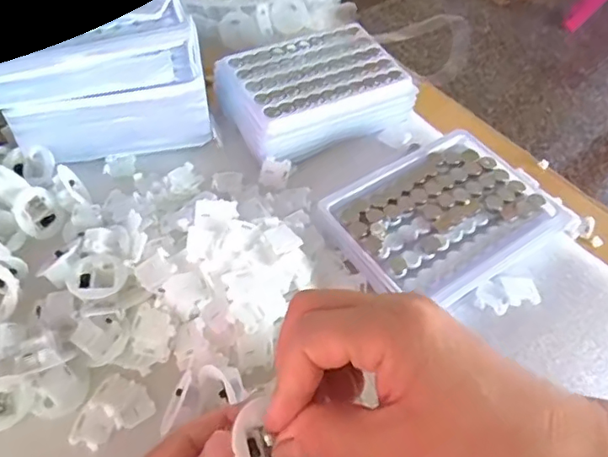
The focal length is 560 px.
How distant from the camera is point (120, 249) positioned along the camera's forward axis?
338 millimetres

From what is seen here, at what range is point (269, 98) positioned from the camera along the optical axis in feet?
1.315

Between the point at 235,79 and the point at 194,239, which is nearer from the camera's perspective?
the point at 194,239

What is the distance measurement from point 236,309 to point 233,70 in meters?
0.192

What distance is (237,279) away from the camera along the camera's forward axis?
317 mm

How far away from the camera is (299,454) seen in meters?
0.222

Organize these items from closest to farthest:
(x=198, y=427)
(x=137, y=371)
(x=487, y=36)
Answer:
(x=198, y=427), (x=137, y=371), (x=487, y=36)

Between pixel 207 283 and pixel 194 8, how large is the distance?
0.296 m

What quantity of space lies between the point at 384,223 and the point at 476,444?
169mm

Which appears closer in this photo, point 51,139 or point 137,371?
point 137,371

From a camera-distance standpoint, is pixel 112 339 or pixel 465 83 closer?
pixel 112 339

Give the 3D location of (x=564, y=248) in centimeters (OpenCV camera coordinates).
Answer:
(17.3, 1.3, 37.1)

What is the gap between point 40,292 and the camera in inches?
12.93

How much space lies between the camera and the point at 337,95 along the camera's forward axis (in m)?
0.408

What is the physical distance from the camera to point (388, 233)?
1.122 ft

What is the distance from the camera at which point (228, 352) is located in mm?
310

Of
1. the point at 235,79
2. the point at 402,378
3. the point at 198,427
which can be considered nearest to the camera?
the point at 402,378

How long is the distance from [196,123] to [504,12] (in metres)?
1.823

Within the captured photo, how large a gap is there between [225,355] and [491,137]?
289mm

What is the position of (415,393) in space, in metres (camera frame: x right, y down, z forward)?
(0.040, 0.059, 0.199)

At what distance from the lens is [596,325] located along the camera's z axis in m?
0.338

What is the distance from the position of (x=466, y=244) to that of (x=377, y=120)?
137 millimetres

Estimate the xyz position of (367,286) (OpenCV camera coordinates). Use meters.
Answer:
(0.038, 0.035, 0.338)
